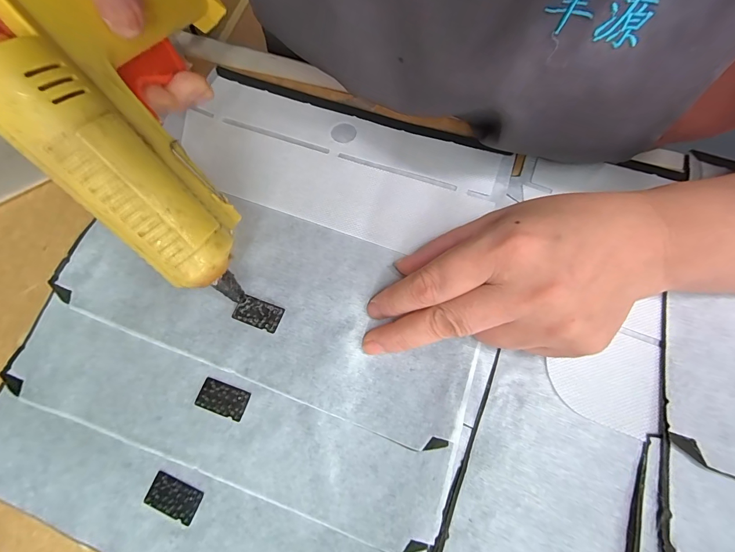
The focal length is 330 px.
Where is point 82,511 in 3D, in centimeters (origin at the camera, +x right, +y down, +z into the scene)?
(-15.0, 12.4, 17.4)

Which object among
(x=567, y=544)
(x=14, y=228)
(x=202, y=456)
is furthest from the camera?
(x=14, y=228)

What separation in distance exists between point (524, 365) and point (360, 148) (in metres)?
0.17

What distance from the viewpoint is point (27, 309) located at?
0.683 feet

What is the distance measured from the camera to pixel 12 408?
0.19 metres

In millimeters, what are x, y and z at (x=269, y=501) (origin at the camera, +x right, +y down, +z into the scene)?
(-51, 117, 172)

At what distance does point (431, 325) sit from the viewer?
0.17m

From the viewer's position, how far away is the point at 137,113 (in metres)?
0.16

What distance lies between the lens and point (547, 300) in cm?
14.1

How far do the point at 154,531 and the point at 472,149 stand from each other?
0.29 metres

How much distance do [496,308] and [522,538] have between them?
11.0 cm

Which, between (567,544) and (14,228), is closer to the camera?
(567,544)

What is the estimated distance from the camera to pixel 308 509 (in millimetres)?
169

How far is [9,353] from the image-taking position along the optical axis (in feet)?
0.66

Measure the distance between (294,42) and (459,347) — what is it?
0.21 metres

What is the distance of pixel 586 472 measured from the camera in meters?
0.16

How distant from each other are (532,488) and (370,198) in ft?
0.60

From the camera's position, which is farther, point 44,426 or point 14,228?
point 14,228

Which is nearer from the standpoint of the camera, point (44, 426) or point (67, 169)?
point (67, 169)

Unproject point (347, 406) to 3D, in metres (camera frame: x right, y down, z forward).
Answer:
(-0.011, 0.073, 0.185)

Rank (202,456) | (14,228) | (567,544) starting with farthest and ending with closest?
1. (14,228)
2. (202,456)
3. (567,544)

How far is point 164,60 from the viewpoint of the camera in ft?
0.61
